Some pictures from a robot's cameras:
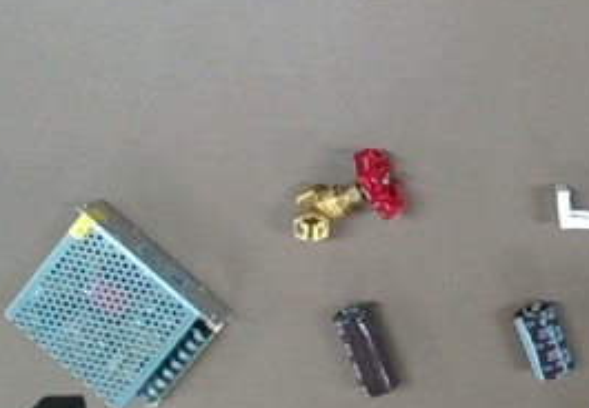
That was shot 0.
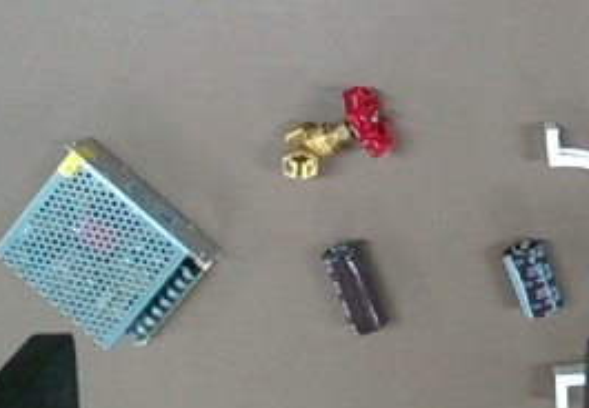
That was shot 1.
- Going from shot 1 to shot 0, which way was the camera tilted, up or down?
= up
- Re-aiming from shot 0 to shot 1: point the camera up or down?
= down
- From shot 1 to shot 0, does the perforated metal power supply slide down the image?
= yes
